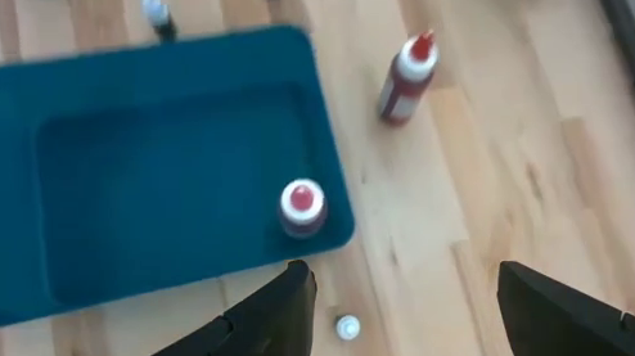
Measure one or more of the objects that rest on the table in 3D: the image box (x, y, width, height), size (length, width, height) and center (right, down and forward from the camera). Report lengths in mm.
- small white bottle: [335, 315, 26, 26]; [18, 18, 32]; [23, 122, 332] mm

